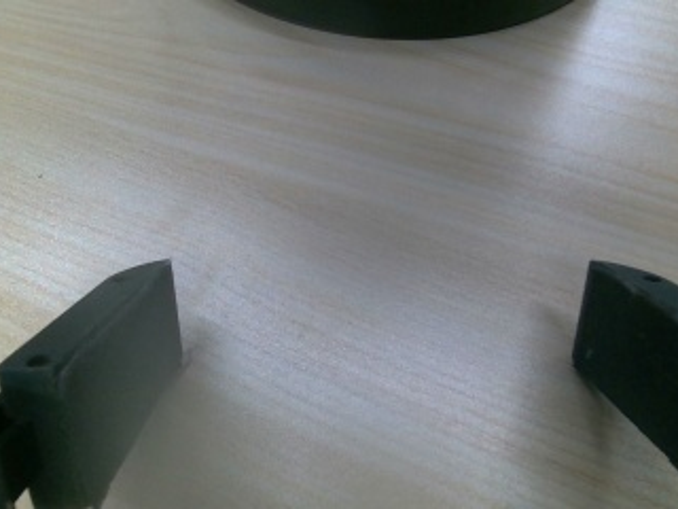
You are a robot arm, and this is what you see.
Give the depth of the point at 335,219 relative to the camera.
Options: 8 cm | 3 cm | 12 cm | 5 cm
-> 12 cm
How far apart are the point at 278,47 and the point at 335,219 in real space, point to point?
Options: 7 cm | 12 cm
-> 7 cm
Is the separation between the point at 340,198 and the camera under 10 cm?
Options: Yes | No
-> No
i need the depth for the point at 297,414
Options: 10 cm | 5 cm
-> 10 cm
